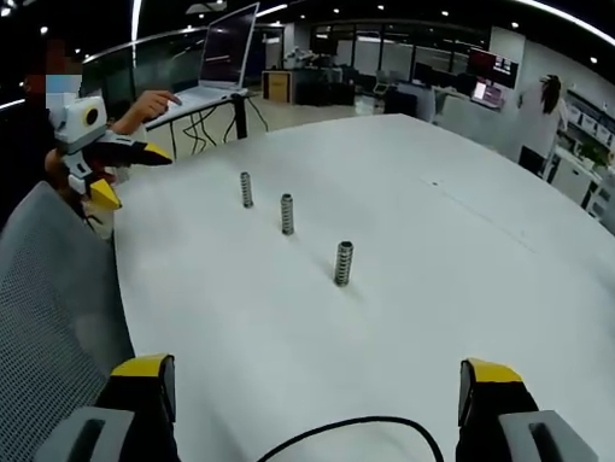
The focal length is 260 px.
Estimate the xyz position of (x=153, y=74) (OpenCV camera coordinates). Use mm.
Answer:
(-3327, -3497, 4052)

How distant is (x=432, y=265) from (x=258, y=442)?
28.6 cm

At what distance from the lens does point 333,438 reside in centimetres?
15.3

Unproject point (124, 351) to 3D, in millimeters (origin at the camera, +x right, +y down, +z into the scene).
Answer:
(-218, 136, 220)

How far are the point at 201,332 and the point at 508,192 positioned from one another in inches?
28.41

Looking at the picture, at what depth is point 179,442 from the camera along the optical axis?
139 millimetres

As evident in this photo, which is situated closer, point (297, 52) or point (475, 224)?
point (475, 224)

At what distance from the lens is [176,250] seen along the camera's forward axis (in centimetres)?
32.6

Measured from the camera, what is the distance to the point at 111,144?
271 mm

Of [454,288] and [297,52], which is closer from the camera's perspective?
[454,288]

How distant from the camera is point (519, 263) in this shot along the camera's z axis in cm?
31.0

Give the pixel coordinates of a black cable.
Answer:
(351, 420)

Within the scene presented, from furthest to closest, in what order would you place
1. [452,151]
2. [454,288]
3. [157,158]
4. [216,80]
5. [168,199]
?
1. [452,151]
2. [216,80]
3. [168,199]
4. [157,158]
5. [454,288]

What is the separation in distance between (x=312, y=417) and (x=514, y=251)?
0.405 m

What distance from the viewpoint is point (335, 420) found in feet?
0.545

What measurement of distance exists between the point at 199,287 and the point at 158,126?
409 millimetres

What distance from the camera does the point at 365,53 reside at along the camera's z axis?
189.05 inches

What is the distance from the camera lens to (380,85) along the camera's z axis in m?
4.690
